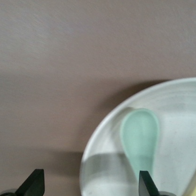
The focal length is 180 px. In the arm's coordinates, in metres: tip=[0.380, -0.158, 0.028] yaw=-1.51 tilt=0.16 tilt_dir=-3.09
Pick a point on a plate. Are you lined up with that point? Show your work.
Plate: pixel (185, 107)
Going straight down, the gripper lands at: (93, 168)
Error right in the image ≈ 0.093 m
Error up in the image ≈ 0.061 m
Image right, in the arm's axes = (cos(yaw), sin(yaw)) = (cos(-1.51), sin(-1.51)) = (0.061, -0.998)
Image up, in the arm's axes = (-sin(yaw), cos(yaw)) = (0.998, 0.061)
Move = error right × image right + error up × image up = 0.093 × (0.061, -0.998) + 0.061 × (0.998, 0.061) = (0.067, -0.089) m
New position = tip + move = (0.380, -0.158) + (0.067, -0.089) = (0.447, -0.247) m
Length of the move = √(0.067² + (-0.089)²) = 0.111 m
Lined up (within 0.02 m)? 0.111 ≥ 0.02, so no
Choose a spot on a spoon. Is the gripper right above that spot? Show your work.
Spoon: pixel (140, 140)
Going straight down, the gripper lands at: (93, 168)
Error right in the image ≈ 0.048 m
Error up in the image ≈ 0.029 m
Image right, in the arm's axes = (cos(yaw), sin(yaw)) = (cos(-1.51), sin(-1.51)) = (0.061, -0.998)
Image up, in the arm's axes = (-sin(yaw), cos(yaw)) = (0.998, 0.061)
Move = error right × image right + error up × image up = 0.048 × (0.061, -0.998) + 0.029 × (0.998, 0.061) = (0.032, -0.046) m
New position = tip + move = (0.380, -0.158) + (0.032, -0.046) = (0.412, -0.204) m
Length of the move = √(0.032² + (-0.046)²) = 0.056 m
Lined up (within 0.02 m)? 0.056 ≥ 0.02, so no
